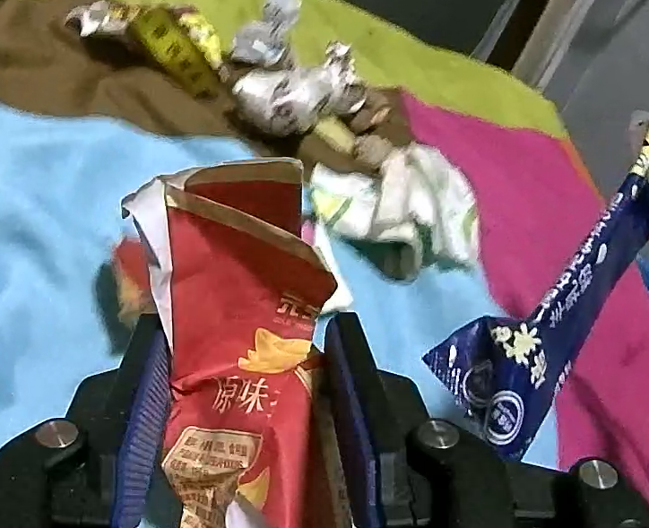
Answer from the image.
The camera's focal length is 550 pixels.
Camera distance of the point at <19, 375>? (in centimeters) 13.5
how far is the torn red wrapper at <239, 347> from the yellow wrapper at <172, 43> in real life
(in centimeters) 17.6
Which sits further from the lens, the point at <161, 153> or the point at <80, 204>? point at <161, 153>
